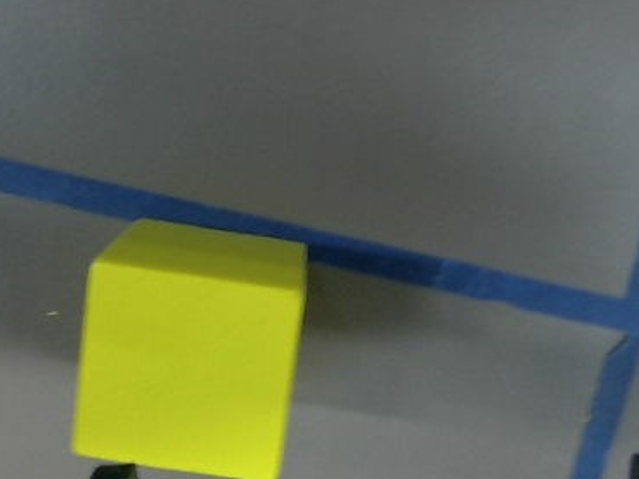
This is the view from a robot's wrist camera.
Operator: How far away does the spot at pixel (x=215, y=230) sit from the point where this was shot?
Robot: 23.3 cm.
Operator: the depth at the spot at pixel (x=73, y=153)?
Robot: 23.1 cm.
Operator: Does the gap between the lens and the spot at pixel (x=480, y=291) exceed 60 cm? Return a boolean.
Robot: False
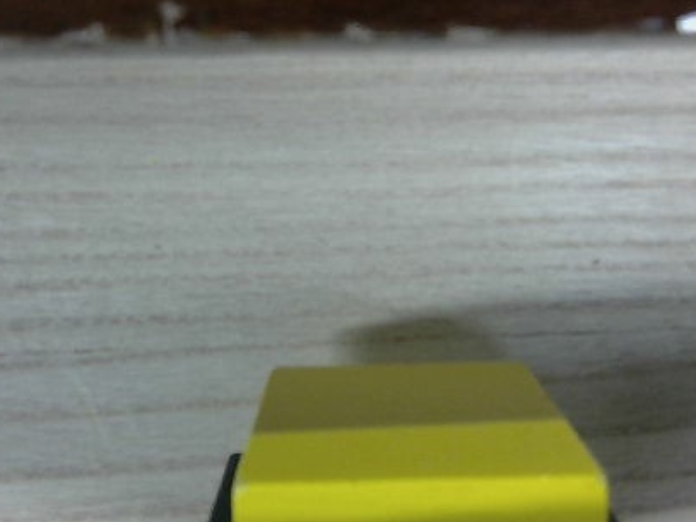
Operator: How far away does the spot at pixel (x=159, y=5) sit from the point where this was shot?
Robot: 7.5 cm.
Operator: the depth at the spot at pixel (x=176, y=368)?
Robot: 17.2 cm.
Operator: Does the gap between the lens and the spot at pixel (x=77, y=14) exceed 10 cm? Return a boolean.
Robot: False
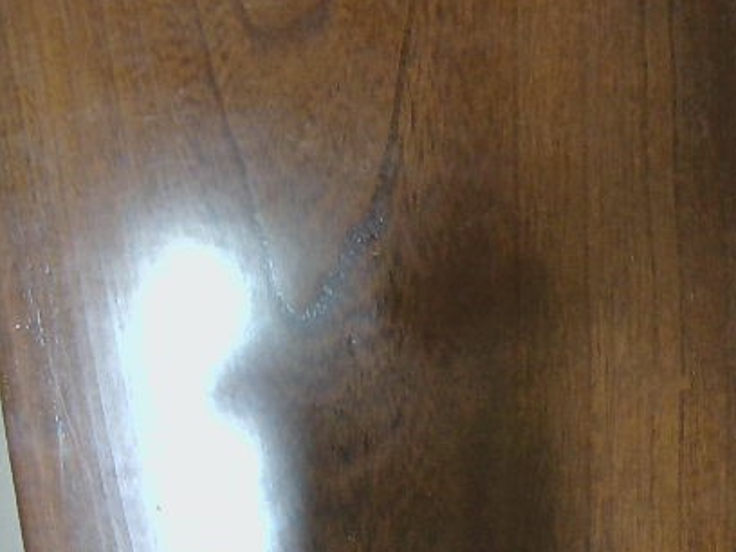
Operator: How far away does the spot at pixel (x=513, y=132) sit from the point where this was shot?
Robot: 25.7 cm.
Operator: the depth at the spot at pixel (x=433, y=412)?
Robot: 27.1 cm.
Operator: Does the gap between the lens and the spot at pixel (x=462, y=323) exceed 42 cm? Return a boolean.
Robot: False
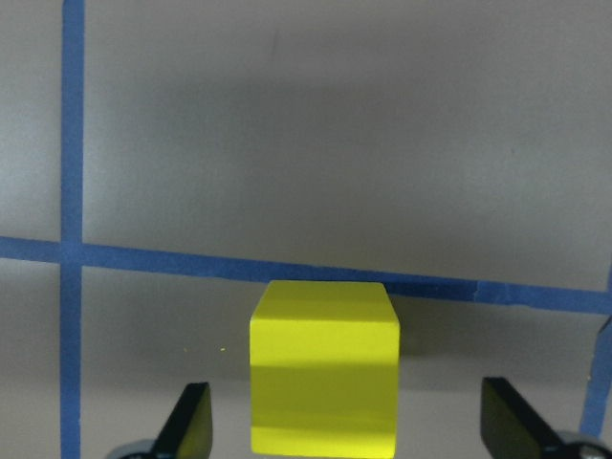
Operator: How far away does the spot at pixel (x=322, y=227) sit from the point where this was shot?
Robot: 19.4 cm.
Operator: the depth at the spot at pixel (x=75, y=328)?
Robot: 20.6 cm.
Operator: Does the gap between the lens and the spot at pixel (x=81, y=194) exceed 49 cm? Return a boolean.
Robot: False
